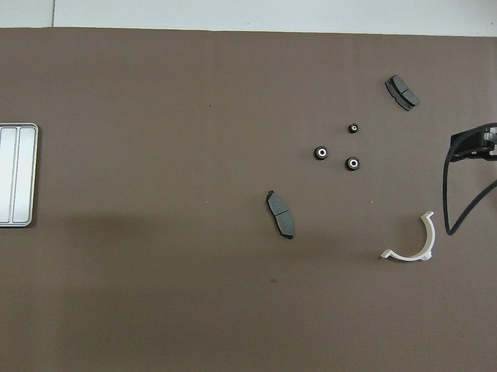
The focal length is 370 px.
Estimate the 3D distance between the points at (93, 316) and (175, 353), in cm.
20.0
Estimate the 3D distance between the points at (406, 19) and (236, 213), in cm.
65.0
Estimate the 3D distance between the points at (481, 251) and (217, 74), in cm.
73.9
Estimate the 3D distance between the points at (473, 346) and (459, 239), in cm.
23.3
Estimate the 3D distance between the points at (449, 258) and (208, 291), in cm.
55.7
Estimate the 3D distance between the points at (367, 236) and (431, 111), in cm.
34.4
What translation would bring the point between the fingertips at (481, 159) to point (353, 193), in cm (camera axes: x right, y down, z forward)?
-6.3, 6.5, 32.5
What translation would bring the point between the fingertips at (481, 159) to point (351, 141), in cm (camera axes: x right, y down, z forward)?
-6.1, -5.9, 33.9
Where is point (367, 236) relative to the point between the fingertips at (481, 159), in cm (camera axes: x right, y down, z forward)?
-3.8, 16.4, 30.8
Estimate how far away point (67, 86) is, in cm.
90.1
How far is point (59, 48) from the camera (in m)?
0.924
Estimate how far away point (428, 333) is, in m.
0.838
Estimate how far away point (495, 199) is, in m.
0.879
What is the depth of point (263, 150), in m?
0.890
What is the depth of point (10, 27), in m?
0.931
